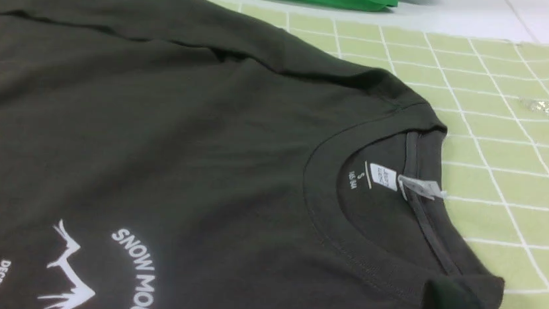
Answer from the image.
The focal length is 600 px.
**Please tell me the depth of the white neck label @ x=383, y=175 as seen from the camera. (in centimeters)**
36 centimeters

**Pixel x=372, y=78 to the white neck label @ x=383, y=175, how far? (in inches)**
6 inches

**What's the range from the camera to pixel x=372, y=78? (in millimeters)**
483 millimeters

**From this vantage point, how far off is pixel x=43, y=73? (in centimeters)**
44 centimeters

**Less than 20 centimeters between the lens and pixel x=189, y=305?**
nope

